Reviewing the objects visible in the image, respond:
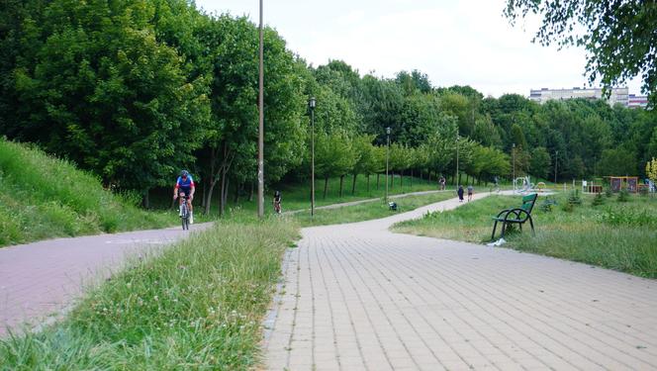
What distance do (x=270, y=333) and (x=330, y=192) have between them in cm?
6347

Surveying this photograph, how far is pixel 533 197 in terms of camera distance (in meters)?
14.3

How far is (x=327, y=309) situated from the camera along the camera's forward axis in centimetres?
624

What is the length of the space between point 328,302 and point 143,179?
2537cm

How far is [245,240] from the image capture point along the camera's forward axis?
9578 mm

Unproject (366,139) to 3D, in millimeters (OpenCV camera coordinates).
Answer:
(4142, -4949, 65250)

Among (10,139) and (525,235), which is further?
(10,139)

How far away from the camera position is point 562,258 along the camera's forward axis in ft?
34.7

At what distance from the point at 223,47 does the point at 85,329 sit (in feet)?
106

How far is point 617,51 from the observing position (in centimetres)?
1220

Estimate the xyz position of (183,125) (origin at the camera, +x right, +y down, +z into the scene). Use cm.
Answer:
(-765, -318, 3166)

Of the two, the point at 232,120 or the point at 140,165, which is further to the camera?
the point at 232,120

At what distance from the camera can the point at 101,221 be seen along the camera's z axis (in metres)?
17.4

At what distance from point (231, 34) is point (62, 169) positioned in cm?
1894

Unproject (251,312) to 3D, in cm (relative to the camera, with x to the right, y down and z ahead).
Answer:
(-70, 116, 547)

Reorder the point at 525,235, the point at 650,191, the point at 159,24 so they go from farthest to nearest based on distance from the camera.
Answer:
the point at 650,191 > the point at 159,24 > the point at 525,235

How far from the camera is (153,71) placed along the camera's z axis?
2886cm

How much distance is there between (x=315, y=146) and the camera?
178 ft

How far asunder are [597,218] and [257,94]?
2148 centimetres

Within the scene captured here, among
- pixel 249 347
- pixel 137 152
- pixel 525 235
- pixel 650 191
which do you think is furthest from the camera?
pixel 650 191

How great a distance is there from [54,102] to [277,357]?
92.0ft

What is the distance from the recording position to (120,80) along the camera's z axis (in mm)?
27625
